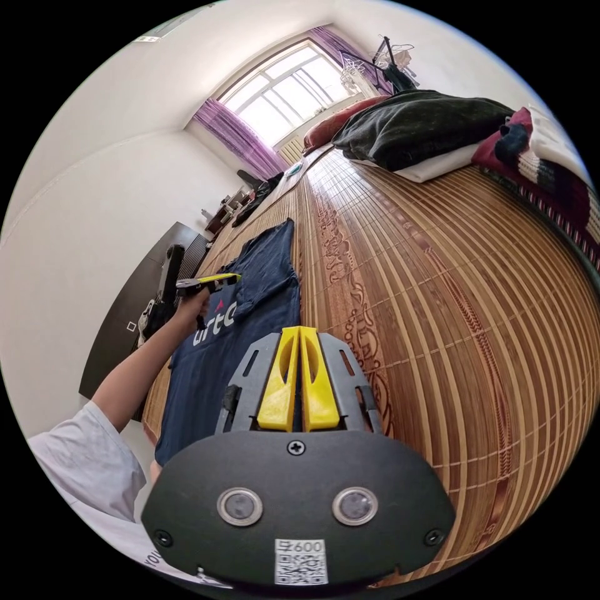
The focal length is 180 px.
Query: At what distance from the camera does the spot at (373, 274) appear?
Result: The estimated depth of the spot at (373, 274) from the camera is 0.199 m.
Query: Camera distance of the spot at (445, 328)?
Result: The depth of the spot at (445, 328) is 0.114 m.
Query: Determine whether the spot at (439, 265) is positioned at a distance of less than 0.073 m from the camera. Write 1 for yes and 0 for no.
Result: 0
Query: For this image, determine the depth of the spot at (369, 329).
Result: Relative to the camera, the spot at (369, 329) sits at a depth of 0.173 m.
Query: How far is the spot at (390, 425) from where the picture was taken?
Result: The distance between the lens and the spot at (390, 425) is 0.113 m.
Query: What's the range from the camera to the spot at (394, 400)?
Result: The spot at (394, 400) lies at roughly 0.120 m from the camera.
